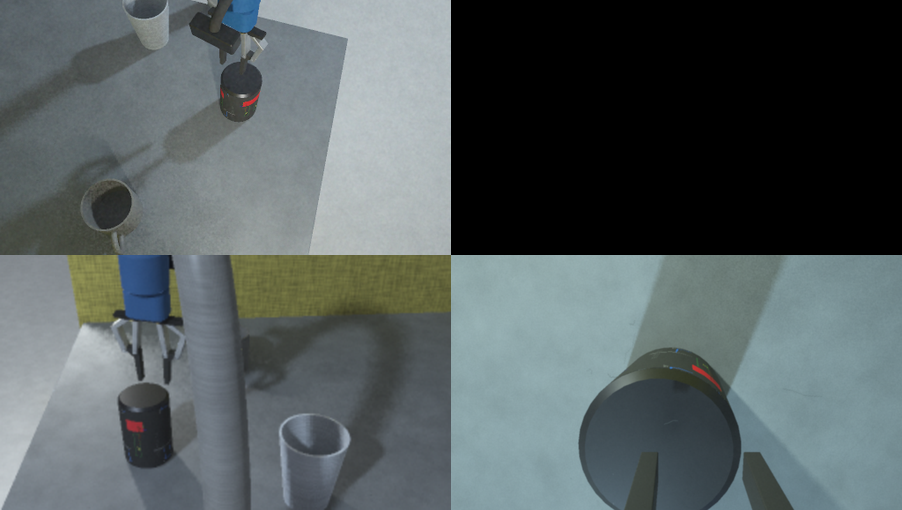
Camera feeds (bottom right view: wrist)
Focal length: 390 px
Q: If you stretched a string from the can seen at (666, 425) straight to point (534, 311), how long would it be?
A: Close to 0.156 m.
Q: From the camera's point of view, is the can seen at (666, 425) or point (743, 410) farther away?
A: Point (743, 410), by depth.
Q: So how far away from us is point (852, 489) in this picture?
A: About 0.289 m from the camera.
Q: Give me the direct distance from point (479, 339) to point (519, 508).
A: My estimate is 0.131 m.
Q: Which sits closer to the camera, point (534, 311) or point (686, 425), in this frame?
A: Point (686, 425), by the look of it.
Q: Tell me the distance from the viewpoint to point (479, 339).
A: Around 0.279 m.
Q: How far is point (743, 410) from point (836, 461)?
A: That's roughly 0.078 m.
